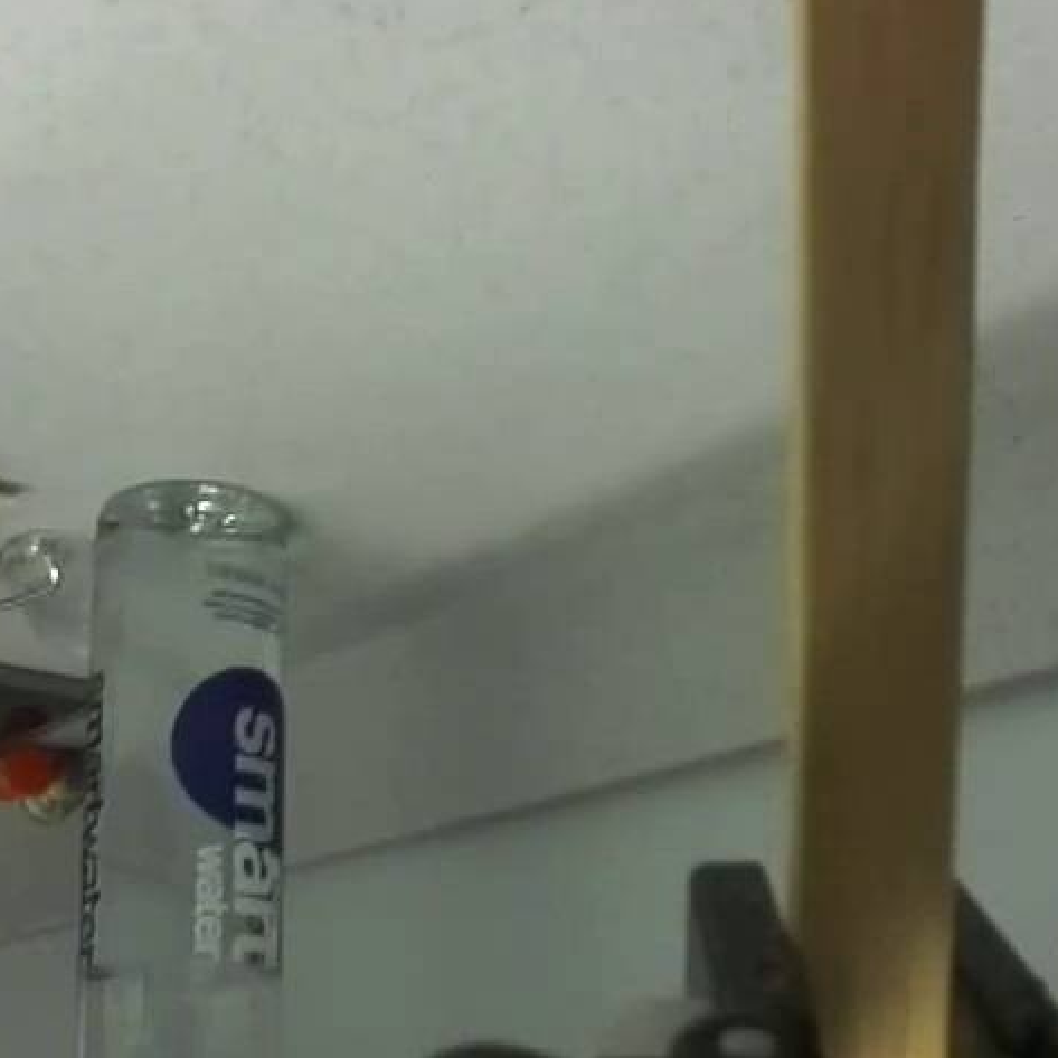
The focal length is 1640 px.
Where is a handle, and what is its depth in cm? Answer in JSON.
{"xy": [884, 448], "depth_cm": 13.0}
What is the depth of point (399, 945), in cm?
73.5
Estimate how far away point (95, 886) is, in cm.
57.7
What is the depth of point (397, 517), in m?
0.649
